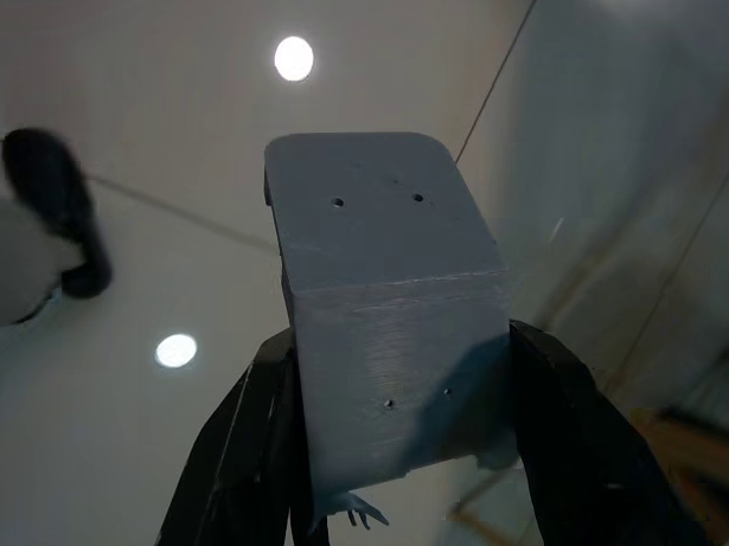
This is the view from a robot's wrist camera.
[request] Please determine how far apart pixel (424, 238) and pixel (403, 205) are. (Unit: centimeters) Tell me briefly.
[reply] Roughly 1.1 cm in a straight line.
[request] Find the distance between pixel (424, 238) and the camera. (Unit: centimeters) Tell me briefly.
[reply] It's roughly 9.1 cm from the lens.
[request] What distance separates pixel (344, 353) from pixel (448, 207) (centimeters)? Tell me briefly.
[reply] It's about 3.8 cm.
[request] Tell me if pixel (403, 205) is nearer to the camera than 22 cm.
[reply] Yes.
